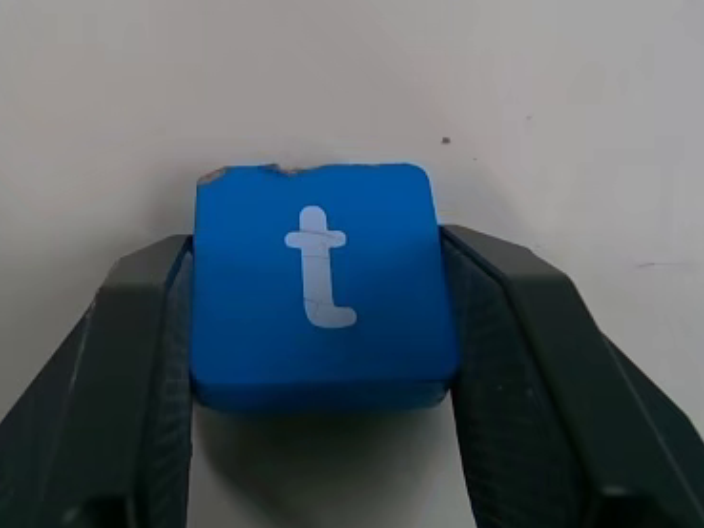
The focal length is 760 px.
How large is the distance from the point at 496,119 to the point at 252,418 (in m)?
0.062

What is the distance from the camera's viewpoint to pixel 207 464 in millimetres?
104

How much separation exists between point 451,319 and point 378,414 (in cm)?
2.4

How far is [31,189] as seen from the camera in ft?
0.377

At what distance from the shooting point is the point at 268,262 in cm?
9.4

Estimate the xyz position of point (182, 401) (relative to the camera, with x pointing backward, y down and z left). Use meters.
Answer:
(-0.077, 0.014, 0.017)

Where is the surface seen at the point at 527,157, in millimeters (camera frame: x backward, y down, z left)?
(-124, -17, -28)

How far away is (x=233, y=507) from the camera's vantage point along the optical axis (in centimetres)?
10.1

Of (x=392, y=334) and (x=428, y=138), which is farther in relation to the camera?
(x=428, y=138)

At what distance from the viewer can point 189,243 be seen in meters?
0.095

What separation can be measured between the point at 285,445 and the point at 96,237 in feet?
0.138

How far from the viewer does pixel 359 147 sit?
12.2 cm

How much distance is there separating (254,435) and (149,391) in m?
0.044

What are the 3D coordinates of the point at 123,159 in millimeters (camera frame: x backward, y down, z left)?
(-118, -17, 37)

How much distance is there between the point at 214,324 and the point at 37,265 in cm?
3.8

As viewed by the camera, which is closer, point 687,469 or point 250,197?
point 687,469

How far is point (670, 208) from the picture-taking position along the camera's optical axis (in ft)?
0.408

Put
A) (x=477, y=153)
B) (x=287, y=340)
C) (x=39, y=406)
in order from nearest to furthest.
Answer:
(x=39, y=406), (x=287, y=340), (x=477, y=153)

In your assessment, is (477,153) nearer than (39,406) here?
No

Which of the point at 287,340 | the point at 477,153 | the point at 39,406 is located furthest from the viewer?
the point at 477,153

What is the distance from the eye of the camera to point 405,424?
109 millimetres

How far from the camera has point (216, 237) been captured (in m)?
0.095
